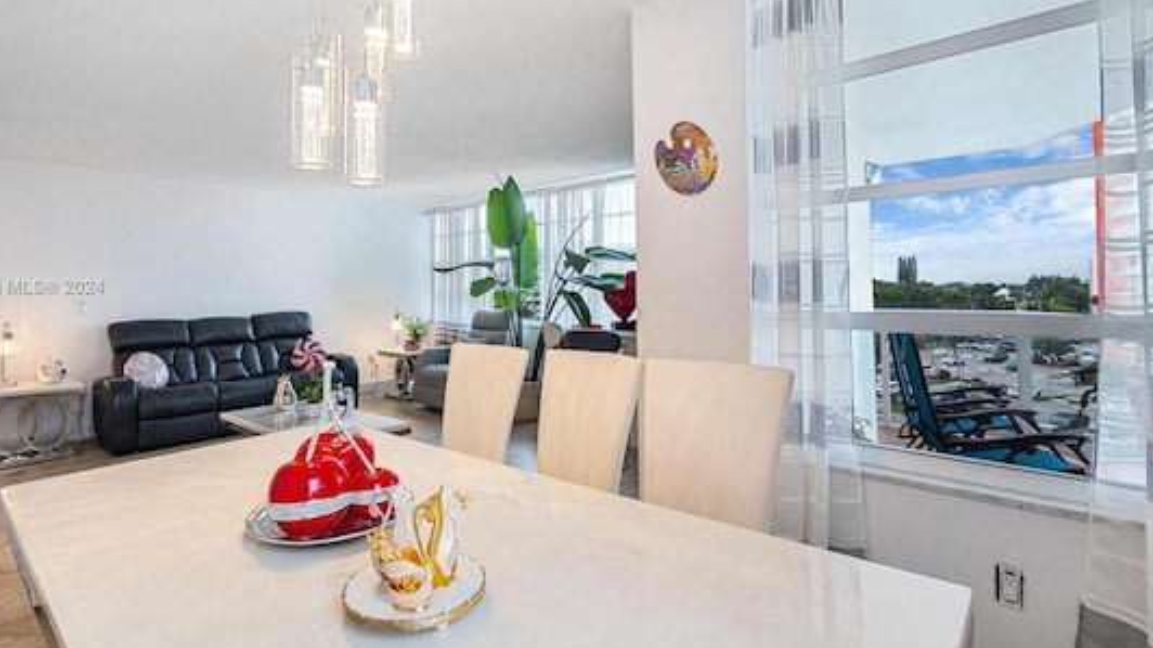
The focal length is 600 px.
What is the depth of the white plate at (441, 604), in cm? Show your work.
Endpoints: (341, 602), (486, 590)
Real span ~ 22.2 cm
Apparent span = sqrt((486 - 341)**2 + (602 - 590)**2) = 145 px
Distance from the camera = focal length * real span / apparent span = 600 * 22.2 / 145 = 91.9 cm
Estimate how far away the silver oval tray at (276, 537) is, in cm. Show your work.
Endpoints: (247, 515), (368, 535)
Real span ~ 24.5 cm
Apparent span = sqrt((368 - 247)**2 + (535 - 515)**2) = 123 px
Distance from the camera = focal length * real span / apparent span = 600 * 24.5 / 123 = 119.5 cm
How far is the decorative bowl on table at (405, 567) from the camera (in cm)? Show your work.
Endpoints: (404, 485), (404, 632)
Real span ~ 22.7 cm
Apparent span = 632 - 485 = 147 px
Distance from the camera = focal length * real span / apparent span = 600 * 22.7 / 147 = 92.7 cm
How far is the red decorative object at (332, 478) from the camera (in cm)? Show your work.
Endpoints: (269, 484), (398, 483)
Real span ~ 25.5 cm
Apparent span = sqrt((398 - 269)**2 + (484 - 483)**2) = 129 px
Distance from the camera = focal length * real span / apparent span = 600 * 25.5 / 129 = 118.6 cm
